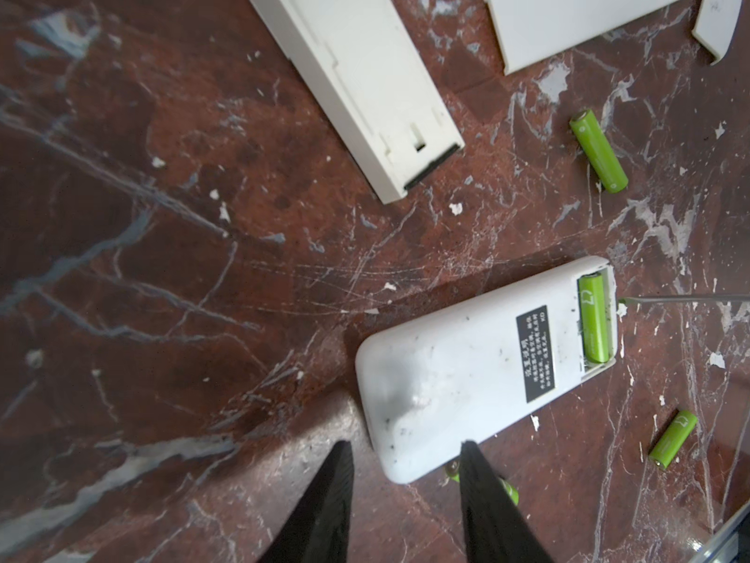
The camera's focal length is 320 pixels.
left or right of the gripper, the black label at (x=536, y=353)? For the black label at (x=536, y=353), it's right.
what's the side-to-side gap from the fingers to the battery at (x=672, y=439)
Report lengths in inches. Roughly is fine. Probably 7 in right.
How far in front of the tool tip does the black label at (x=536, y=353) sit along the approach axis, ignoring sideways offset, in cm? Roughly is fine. I'd say 5 cm.
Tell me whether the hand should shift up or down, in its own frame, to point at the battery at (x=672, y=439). Go down.
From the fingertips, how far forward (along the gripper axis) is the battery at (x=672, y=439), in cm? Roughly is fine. Estimated 8 cm.
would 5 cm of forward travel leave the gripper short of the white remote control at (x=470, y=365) no
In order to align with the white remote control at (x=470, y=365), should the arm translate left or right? Right, as far as I can tell.
